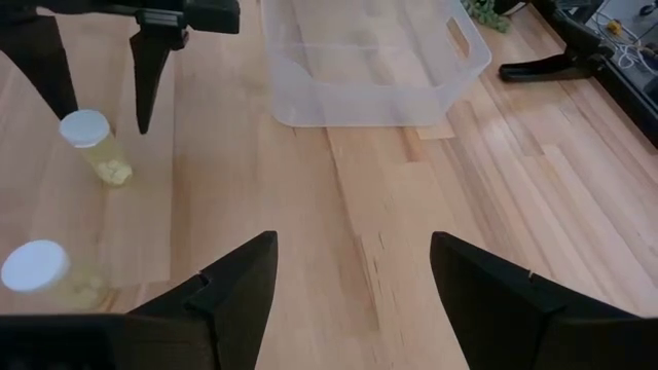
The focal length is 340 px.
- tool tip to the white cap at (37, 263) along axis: 4.7 cm
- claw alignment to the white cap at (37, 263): Left: 15.7 cm; down: 3.9 cm
